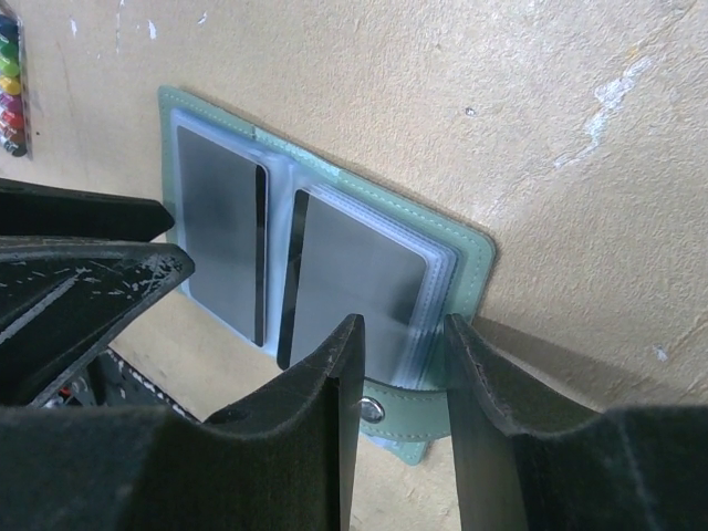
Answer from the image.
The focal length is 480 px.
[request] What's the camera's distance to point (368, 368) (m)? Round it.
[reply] 0.17
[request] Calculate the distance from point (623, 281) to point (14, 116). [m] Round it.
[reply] 0.37
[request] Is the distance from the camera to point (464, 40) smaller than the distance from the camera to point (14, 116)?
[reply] yep
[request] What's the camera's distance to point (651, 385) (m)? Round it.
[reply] 0.12
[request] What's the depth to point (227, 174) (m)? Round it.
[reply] 0.19
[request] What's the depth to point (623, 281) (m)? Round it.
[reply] 0.11
